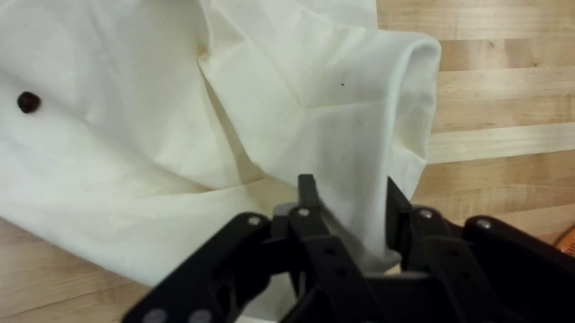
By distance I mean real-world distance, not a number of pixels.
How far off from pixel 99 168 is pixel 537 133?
371 mm

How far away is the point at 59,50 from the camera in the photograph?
20.9 centimetres

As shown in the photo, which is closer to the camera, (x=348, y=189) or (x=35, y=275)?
(x=348, y=189)

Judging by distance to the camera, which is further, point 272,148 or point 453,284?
point 272,148

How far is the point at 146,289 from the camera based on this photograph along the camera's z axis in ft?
0.819

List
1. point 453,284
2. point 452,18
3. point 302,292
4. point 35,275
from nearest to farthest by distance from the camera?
1. point 453,284
2. point 302,292
3. point 35,275
4. point 452,18

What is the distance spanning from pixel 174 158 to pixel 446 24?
9.66 inches

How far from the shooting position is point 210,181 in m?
0.244

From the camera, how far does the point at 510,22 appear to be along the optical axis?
0.288m

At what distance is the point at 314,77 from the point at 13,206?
0.728 ft

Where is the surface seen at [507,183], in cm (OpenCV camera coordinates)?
(20.0, 2.0, 30.1)

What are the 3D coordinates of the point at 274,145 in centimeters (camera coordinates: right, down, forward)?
(-1.0, -1.2, 23.0)

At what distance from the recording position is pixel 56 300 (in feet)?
0.781

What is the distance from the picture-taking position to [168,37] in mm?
221

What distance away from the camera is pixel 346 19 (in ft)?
0.822

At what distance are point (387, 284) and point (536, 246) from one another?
5.5 cm

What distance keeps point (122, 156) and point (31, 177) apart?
0.194ft

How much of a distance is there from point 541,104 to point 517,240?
10.26 inches

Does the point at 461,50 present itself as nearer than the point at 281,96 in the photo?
No

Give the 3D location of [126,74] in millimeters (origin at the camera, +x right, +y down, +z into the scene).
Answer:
(-106, -58, 218)

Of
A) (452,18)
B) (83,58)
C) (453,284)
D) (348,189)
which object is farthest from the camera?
(452,18)

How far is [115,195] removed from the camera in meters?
0.235

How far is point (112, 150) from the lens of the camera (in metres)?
0.234
